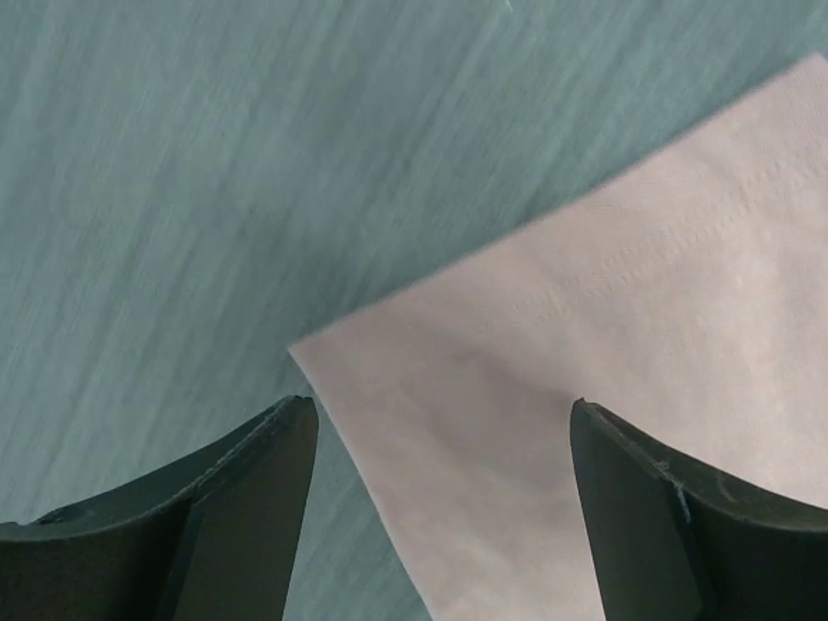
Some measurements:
Q: Is the gripper going to be short of the pink fabric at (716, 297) even after moving 40 mm in the direction it points?
A: no
